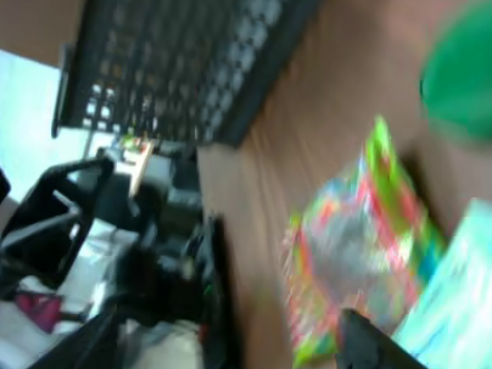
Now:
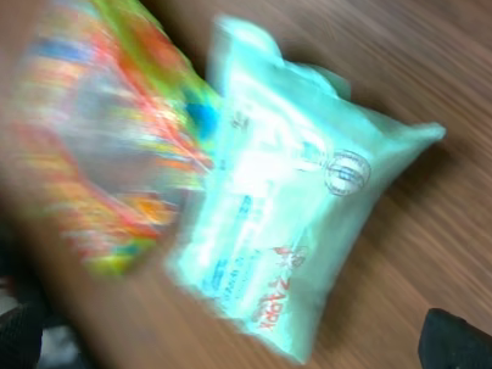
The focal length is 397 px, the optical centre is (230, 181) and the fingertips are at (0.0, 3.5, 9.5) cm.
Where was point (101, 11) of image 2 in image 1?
[372, 174]
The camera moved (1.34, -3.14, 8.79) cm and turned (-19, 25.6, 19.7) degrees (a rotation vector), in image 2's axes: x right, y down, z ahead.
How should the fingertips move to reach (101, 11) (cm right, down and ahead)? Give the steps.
Same point in image 1: (372, 174)
Lens distortion: small
Corrected for the turn = (372, 174) rotated by (19, -25.6, -19.7) degrees = (160, 22)
Disparity in x = 160 - 101 = 59 px
Pixels from centre = 160 - 230 = -70 px
Depth = (focal length * move right - pixels from centre * move ahead) / disparity = (397 * 1.34 - (-70) * 8.79) / 59 = (531.98 - (-615.3)) / 59 = 1147.28 / 59 = 19.4 cm
Right of the camera = (x - centre x) * depth / focal length = (101 - 230) * 19.4 / 397 = -6.3 cm
Down from the camera = (y - centre y) * depth / focal length = (11 - 181) * 19.4 / 397 = -8.3 cm
From the fingertips = (right, down, depth) - fingertips = (-6.3, -8.3, 19.4) - (0.0, 3.5, 9.5) = (-6.3, -11.8, 9.9) cm
If I closed now, would that point be between the fingertips? no
